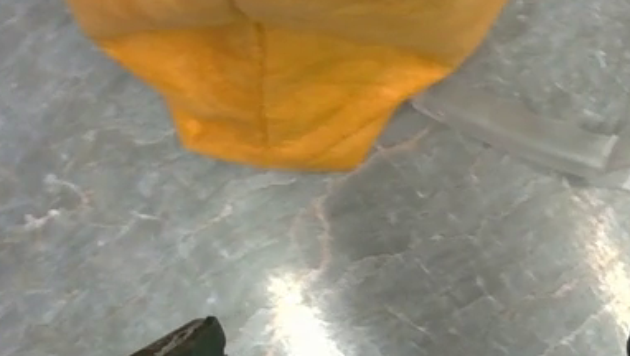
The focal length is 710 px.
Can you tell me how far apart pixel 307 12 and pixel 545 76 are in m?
0.224

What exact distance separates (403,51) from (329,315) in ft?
0.517

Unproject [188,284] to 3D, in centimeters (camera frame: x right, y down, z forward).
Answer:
(-6.9, 6.1, 41.7)

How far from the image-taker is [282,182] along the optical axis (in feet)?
1.373

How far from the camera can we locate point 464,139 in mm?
411

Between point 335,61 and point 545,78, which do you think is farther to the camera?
point 545,78

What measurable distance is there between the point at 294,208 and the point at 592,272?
0.178 metres

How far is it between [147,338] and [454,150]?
0.672 ft

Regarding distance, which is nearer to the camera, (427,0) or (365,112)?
(427,0)

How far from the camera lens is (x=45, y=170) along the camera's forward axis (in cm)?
43.1

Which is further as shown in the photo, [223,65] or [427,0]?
[223,65]

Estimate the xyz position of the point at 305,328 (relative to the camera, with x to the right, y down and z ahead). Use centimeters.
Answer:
(-0.4, 8.7, 40.9)

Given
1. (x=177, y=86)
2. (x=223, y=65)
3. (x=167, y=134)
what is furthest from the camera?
(x=167, y=134)

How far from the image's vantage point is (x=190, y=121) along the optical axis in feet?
1.333

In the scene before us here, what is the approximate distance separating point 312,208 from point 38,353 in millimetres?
173

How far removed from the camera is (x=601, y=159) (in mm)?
403

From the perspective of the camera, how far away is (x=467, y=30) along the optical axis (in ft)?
1.033

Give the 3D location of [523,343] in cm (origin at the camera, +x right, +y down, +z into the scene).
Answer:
(12.1, 9.6, 39.6)

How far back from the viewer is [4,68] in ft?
1.442

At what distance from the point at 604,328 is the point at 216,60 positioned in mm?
260

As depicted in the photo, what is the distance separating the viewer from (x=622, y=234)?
0.397 metres

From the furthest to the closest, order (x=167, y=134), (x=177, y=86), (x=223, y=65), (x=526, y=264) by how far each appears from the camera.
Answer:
1. (x=167, y=134)
2. (x=526, y=264)
3. (x=177, y=86)
4. (x=223, y=65)

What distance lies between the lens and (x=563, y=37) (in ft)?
1.353
